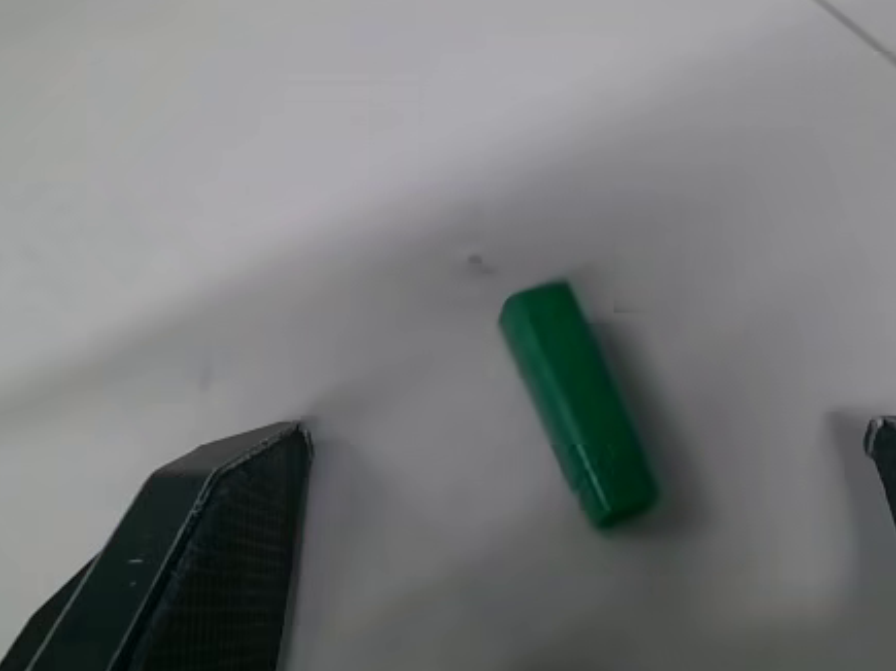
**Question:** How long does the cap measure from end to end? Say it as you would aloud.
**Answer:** three centimetres

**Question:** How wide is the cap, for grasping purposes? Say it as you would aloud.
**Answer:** one centimetre

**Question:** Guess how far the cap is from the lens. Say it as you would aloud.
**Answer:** ten centimetres

